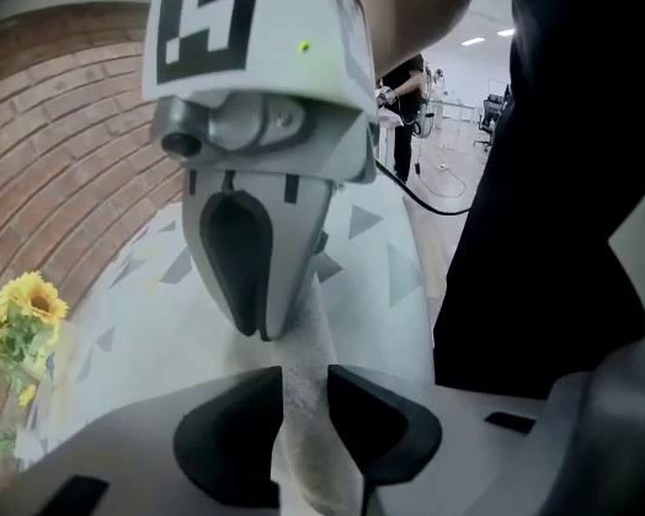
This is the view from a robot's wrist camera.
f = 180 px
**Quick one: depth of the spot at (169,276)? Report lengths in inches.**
8.5

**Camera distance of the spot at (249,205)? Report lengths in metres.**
0.101

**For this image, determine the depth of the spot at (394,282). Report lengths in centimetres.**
16.4

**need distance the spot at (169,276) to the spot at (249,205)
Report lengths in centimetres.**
22.0

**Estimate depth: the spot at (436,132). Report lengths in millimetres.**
3457

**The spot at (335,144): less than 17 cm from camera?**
yes

